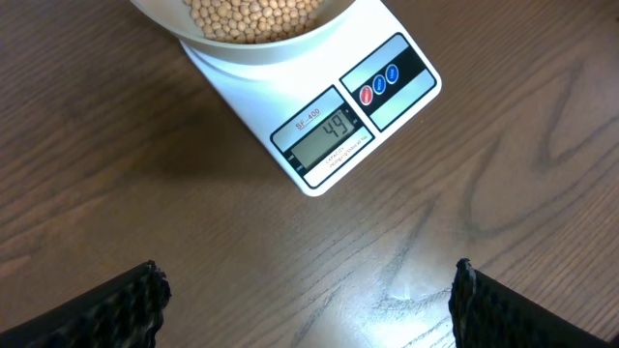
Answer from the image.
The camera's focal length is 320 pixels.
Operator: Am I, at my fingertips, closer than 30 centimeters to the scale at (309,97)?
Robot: Yes
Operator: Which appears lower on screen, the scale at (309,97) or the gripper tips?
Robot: The gripper tips
